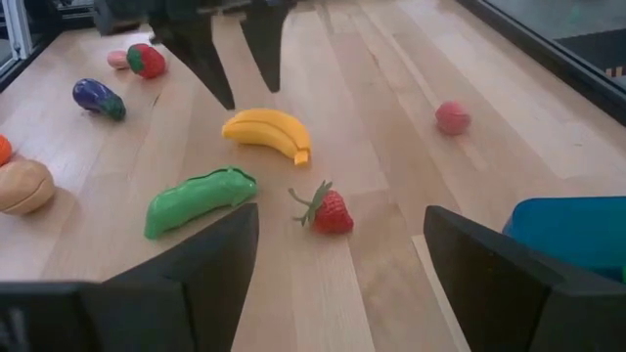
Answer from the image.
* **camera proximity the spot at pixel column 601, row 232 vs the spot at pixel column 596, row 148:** spot at pixel column 601, row 232
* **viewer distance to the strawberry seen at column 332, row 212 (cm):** 23.7
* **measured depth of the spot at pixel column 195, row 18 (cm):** 23.1
